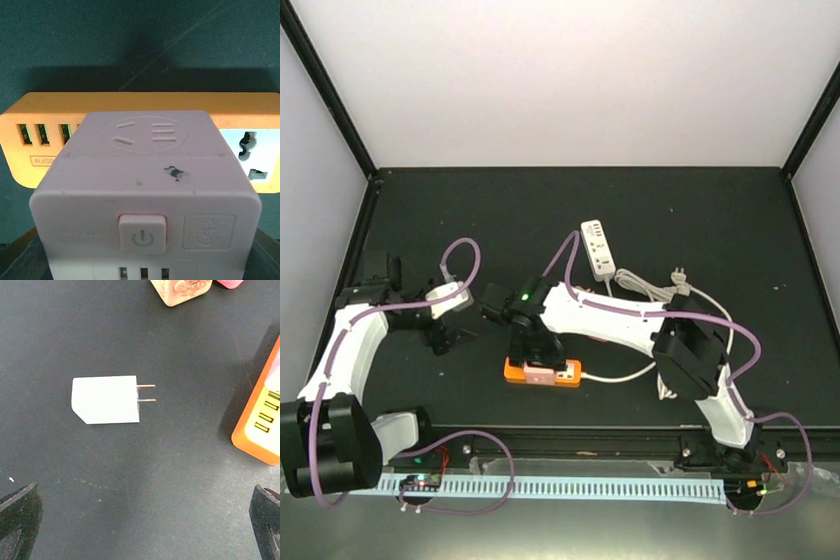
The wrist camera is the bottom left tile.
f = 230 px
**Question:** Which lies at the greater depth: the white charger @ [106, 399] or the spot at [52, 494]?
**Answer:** I think the spot at [52, 494].

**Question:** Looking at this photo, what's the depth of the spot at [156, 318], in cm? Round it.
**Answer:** Looks like 26 cm.

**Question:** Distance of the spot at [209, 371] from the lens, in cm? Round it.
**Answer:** Somewhere near 23 cm.

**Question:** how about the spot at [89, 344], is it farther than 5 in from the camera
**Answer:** yes

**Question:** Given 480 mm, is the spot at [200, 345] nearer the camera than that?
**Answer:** yes

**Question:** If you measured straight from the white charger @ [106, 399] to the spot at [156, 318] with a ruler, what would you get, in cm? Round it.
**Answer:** Straight line: 13 cm.

